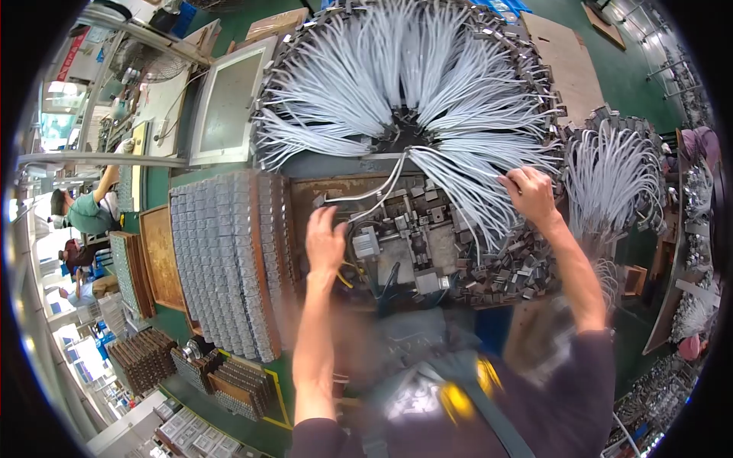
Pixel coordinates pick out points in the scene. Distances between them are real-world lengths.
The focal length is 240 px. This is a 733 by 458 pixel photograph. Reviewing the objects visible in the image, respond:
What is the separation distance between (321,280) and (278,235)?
23.3 cm

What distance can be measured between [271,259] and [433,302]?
0.458 meters

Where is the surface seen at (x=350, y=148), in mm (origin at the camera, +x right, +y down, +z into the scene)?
(-54, -199, 573)

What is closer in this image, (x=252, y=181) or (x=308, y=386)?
(x=308, y=386)

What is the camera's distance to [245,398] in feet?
4.560

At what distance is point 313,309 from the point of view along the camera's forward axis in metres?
0.400

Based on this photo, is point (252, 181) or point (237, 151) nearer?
point (252, 181)

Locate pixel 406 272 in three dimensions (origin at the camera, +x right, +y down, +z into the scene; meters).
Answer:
(0.086, 0.116, 0.581)

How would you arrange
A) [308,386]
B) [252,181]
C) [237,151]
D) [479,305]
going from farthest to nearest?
[237,151], [479,305], [252,181], [308,386]

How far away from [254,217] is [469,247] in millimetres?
528

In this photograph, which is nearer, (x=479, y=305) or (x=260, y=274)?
(x=260, y=274)

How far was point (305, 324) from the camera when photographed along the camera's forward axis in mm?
389

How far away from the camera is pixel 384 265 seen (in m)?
0.585

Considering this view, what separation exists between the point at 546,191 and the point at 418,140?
42.9 cm

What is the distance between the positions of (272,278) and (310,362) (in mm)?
267

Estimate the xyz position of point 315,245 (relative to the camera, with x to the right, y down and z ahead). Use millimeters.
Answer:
(-110, 36, 447)

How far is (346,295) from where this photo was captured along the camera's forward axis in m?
0.663

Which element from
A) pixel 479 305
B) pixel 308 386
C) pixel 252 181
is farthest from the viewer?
pixel 479 305

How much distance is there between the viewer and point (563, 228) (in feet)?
1.077

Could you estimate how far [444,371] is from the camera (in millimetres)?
301

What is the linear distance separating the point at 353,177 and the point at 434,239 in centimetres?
26.7

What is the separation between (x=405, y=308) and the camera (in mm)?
634

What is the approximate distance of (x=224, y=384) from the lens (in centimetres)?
141.1
